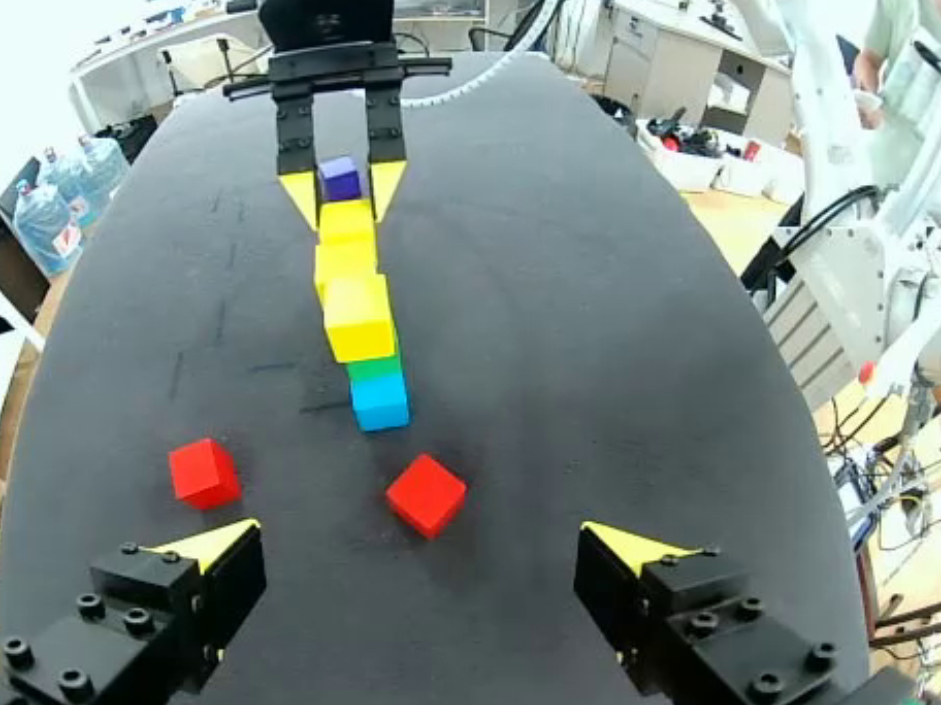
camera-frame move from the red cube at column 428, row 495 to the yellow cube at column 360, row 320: 3.1 cm to the left, 8.6 cm up and 1.8 cm back
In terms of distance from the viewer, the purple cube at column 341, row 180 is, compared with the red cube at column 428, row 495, farther.
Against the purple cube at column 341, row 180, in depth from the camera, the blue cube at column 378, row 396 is closer.
